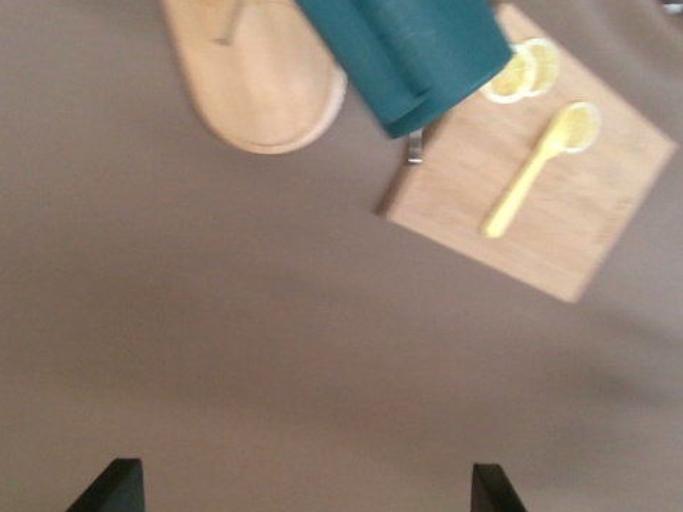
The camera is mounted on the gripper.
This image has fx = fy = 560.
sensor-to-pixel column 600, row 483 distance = 100.1cm
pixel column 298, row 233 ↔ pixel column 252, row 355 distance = 14.8cm
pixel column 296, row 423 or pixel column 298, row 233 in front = pixel column 298, row 233
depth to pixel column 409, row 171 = 58.8cm
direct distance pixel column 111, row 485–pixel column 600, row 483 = 108.5cm
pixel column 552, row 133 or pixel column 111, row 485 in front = pixel column 111, row 485
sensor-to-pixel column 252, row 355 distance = 61.1cm
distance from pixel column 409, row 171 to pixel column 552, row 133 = 17.4cm
